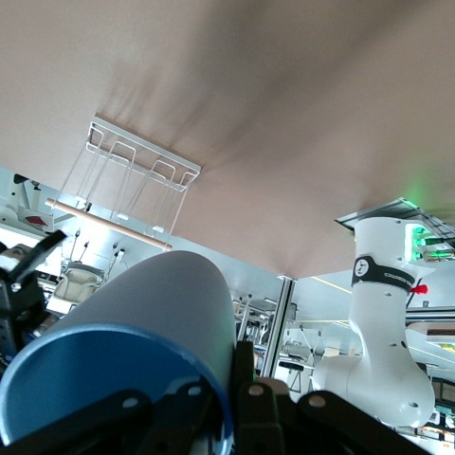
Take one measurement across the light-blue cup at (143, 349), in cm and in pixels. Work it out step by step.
Physical span ≈ 6.7 cm
Opposite edges: (29, 345), (232, 353)
Apparent span = √((232 − 29)² + (353 − 345)²) = 203 px
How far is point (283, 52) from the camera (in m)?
0.45
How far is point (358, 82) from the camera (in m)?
0.47
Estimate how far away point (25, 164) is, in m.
1.00
